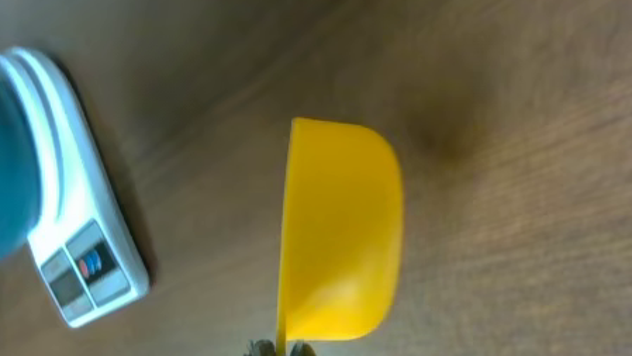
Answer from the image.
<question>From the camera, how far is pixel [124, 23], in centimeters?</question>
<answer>Around 28.3 centimetres</answer>
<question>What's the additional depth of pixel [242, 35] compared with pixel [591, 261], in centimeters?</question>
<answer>Around 7.7 centimetres</answer>
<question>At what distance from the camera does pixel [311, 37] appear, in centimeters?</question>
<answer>Around 19.6 centimetres</answer>
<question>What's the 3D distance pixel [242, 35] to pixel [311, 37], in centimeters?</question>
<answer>Around 4.3 centimetres</answer>
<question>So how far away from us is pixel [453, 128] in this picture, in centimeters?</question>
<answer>Around 16.5 centimetres</answer>
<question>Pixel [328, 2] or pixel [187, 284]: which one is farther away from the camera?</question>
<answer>Pixel [187, 284]</answer>
